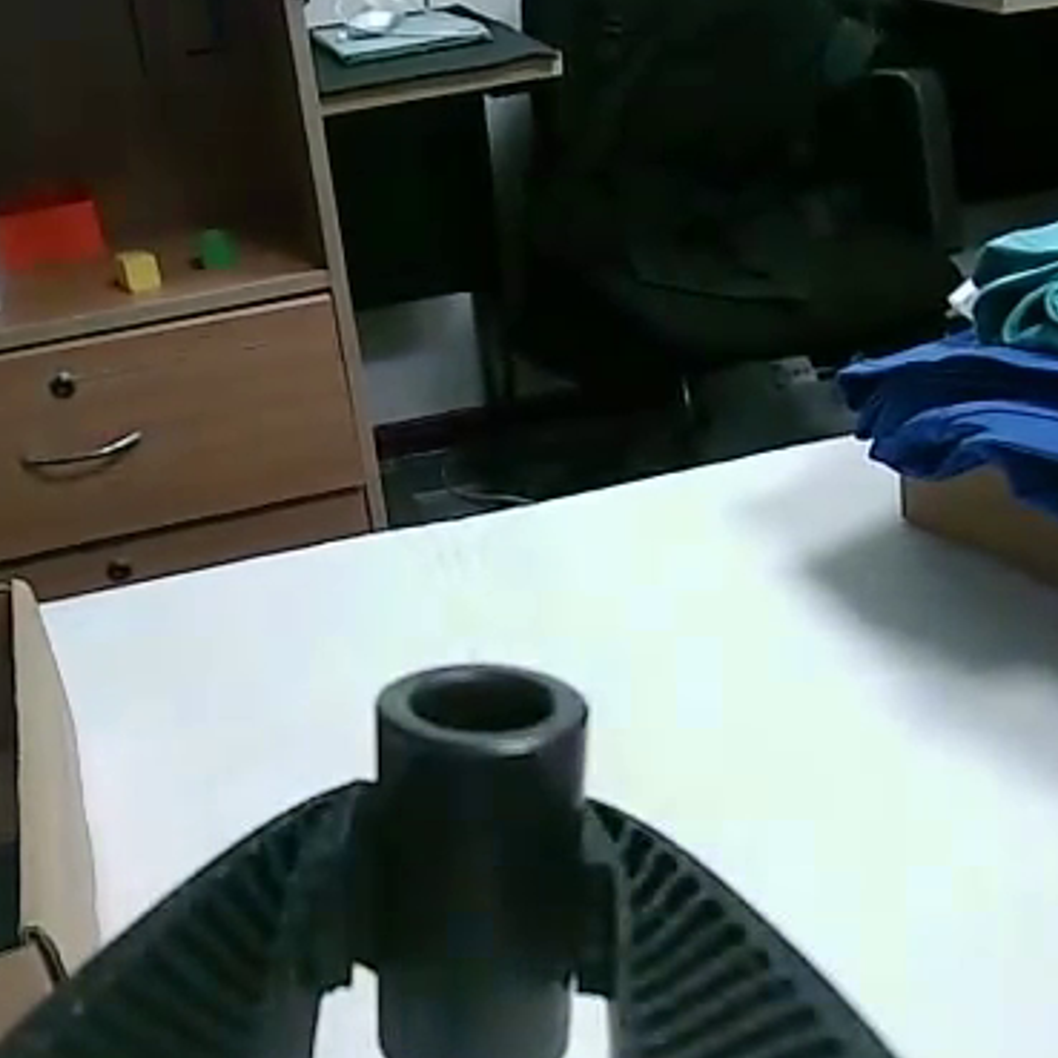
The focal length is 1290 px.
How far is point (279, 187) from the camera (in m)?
1.114
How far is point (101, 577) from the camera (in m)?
1.105
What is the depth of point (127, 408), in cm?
103.2
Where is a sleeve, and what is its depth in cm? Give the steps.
Location: (480, 778)
Edges: (369, 875), (586, 886)
Apparent size = sqrt((586 - 369)^2 + (886 - 875)^2) = 217 px
Real size ≈ 2.1 cm
Distance = focal length * real size / apparent size = 1290 * 2.1 / 217 = 12.5 cm
